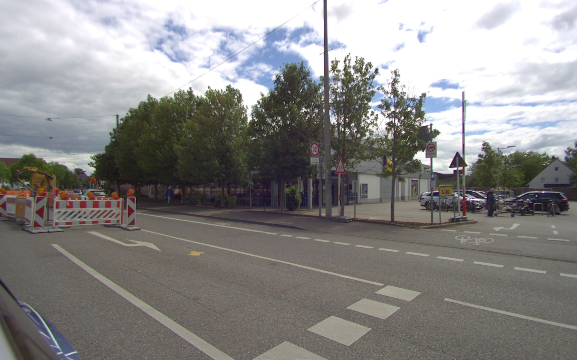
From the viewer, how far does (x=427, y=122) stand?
13.3 meters

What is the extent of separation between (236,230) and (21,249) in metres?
6.46

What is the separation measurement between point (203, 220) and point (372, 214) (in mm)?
12719

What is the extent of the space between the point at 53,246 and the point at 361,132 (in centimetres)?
1227

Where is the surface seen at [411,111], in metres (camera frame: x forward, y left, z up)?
(12.59, -5.34, 2.76)

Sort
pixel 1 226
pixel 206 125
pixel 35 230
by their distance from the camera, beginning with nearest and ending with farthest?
1. pixel 35 230
2. pixel 1 226
3. pixel 206 125

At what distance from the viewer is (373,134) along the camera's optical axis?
44.3 ft

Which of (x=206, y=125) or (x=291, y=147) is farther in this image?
(x=206, y=125)

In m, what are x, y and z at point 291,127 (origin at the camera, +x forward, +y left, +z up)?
(15.75, -0.39, 2.63)

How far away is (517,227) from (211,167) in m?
16.6

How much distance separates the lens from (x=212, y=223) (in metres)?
15.1

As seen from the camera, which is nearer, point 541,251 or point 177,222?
point 541,251

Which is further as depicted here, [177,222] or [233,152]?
[233,152]

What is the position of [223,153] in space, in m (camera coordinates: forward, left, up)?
(22.48, 4.57, 1.85)

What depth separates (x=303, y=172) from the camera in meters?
16.3

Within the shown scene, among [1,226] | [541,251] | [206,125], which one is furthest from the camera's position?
[206,125]

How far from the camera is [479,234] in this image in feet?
33.5

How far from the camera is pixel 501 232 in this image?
10.8m

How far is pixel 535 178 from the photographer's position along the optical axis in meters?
70.9

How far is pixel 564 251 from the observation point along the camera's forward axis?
7.39 m

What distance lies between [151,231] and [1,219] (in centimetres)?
844

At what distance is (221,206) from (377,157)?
43.1ft

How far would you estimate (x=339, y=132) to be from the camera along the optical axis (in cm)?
1595
